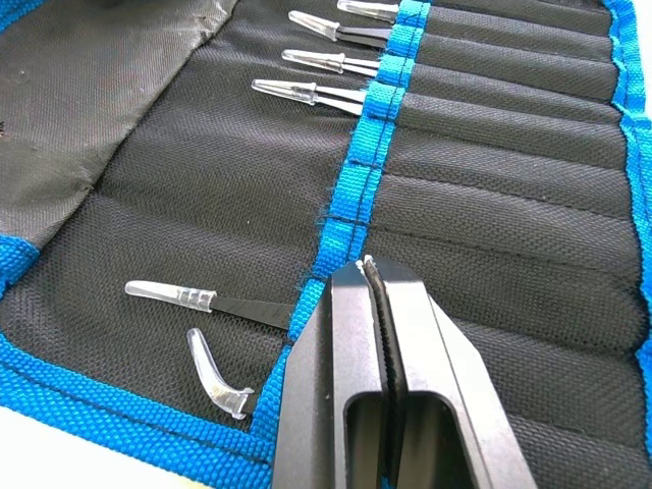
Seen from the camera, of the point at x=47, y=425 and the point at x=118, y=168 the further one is the point at x=118, y=168.
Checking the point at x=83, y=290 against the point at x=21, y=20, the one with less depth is the point at x=83, y=290.
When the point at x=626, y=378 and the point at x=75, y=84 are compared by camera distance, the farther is the point at x=75, y=84.
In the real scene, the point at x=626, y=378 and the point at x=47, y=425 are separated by 12.8 centimetres, point to point.
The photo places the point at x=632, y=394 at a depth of 8.7 centimetres.
